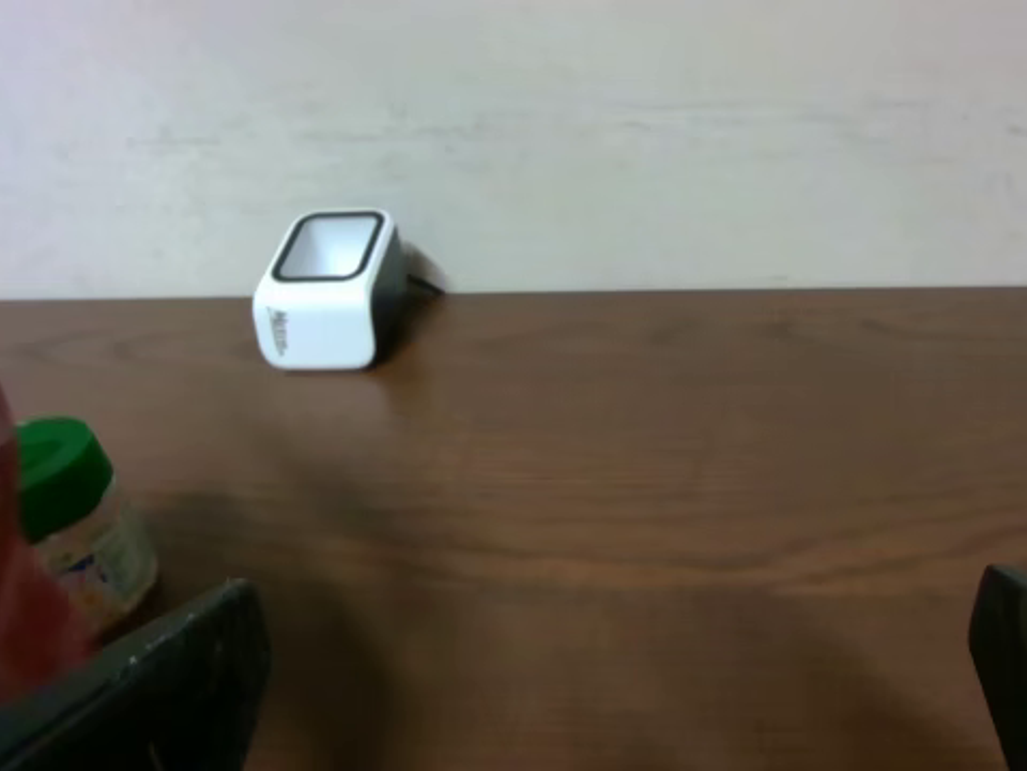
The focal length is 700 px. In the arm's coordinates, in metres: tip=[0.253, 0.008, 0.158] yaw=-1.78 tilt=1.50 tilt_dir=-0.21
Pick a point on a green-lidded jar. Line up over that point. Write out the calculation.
Green-lidded jar: pixel (82, 525)
Spot straight below the gripper: below the image
Error right in the image ≈ -0.227 m
Error up in the image ≈ 0.155 m
Image right, in the arm's axes = (cos(yaw), sin(yaw)) = (cos(-1.78), sin(-1.78)) = (-0.208, -0.978)
Image up, in the arm's axes = (-sin(yaw), cos(yaw)) = (0.978, -0.208)
Move = error right × image right + error up × image up = -0.227 × (-0.208, -0.978) + 0.155 × (0.978, -0.208) = (0.199, 0.190) m
Goal = tip + move = (0.253, 0.008) + (0.199, 0.190) = (0.452, 0.198) m
Distance to move = √(0.199² + 0.190²) = 0.275 m
Lined up before moving (within 0.02 m)? 0.275 ≥ 0.02, so no
